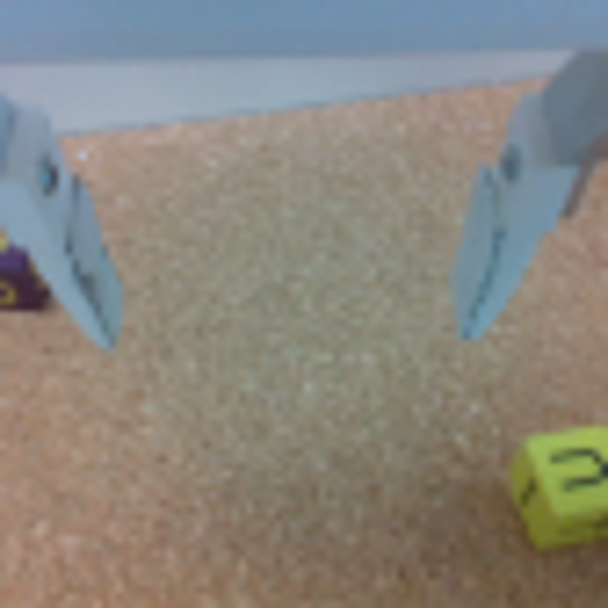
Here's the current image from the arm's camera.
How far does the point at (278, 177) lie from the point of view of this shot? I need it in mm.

444 millimeters.

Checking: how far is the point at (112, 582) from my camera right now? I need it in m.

0.305 meters.

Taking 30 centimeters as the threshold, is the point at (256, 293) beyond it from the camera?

Yes.

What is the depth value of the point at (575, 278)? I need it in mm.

399 millimeters.

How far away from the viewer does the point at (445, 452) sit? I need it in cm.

33.7 centimeters.

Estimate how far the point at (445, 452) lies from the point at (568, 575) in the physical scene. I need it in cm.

6.8 centimeters.

